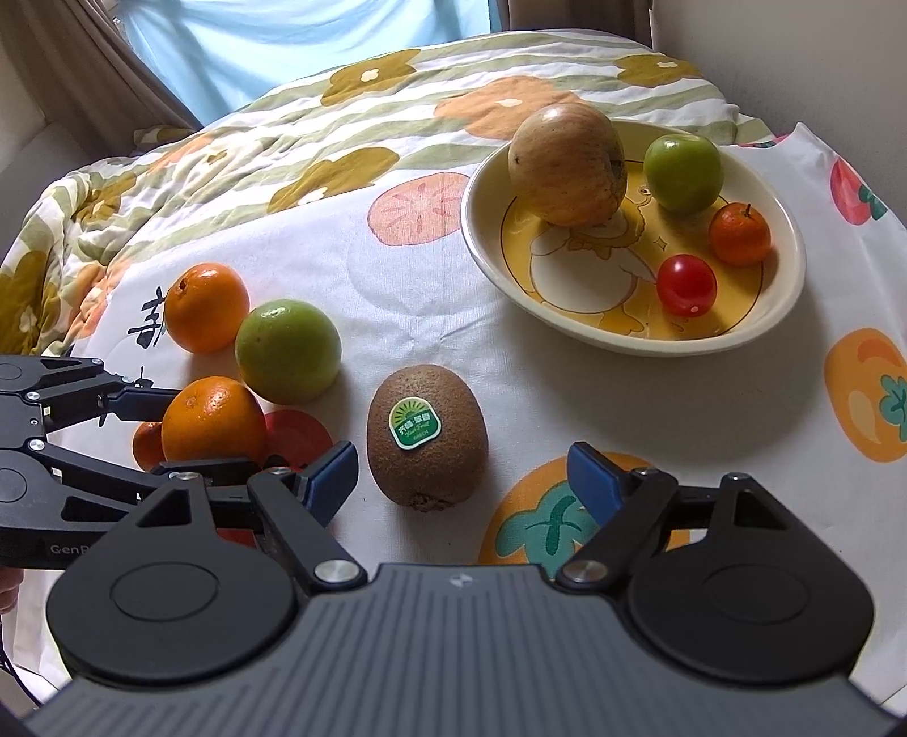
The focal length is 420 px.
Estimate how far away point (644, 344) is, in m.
0.16
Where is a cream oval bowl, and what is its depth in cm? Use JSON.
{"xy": [489, 198], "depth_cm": 24.2}
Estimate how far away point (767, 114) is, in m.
0.69
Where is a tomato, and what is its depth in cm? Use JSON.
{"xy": [685, 282], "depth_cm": 17.9}
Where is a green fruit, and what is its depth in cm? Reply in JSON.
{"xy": [288, 344], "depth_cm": 18.6}
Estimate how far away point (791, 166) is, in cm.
25.2
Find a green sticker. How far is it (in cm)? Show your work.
Location: (414, 423)
Edge pixels: (391, 431), (434, 411)
Apparent size = √((434 - 391)² + (431 - 411)²) = 47 px
Physical size ≈ 1.8 cm
Depth = focal length · physical size / apparent size = 420 · 1.8 / 47 = 16.1 cm
